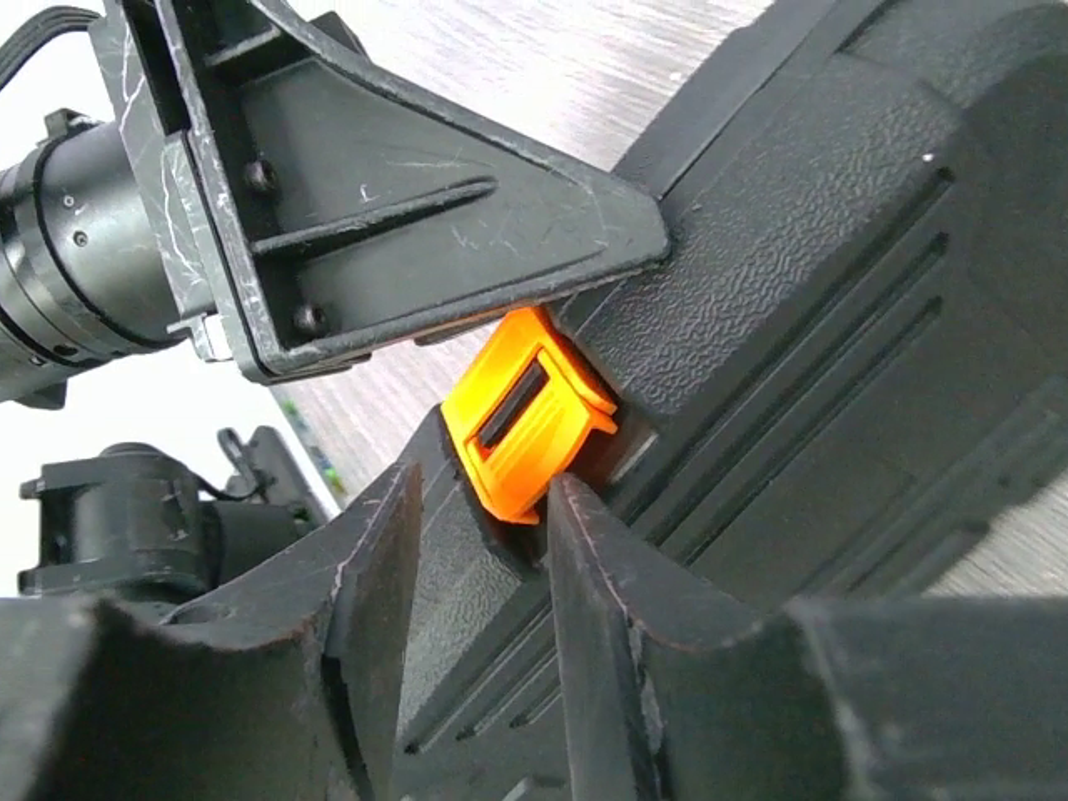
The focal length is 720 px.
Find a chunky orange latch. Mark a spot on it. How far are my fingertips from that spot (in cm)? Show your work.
Where the fingertips would meet: pixel (481, 485), depth: about 14.9 cm
Chunky orange latch: pixel (529, 401), depth: about 15.8 cm
Forward = object depth - fingertip depth = 15.8 - 14.9 = 0.9 cm
Right of the fingertips: about 1.0 cm
Down from the fingertips: about -1.7 cm
Total distance = sqrt(forward^2 + right^2 + down^2) = sqrt(0.9^2 + 1.0^2 + (-1.7)^2) = 2.2 cm
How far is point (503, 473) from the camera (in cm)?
15.6
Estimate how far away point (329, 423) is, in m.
0.466
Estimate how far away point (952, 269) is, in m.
0.138
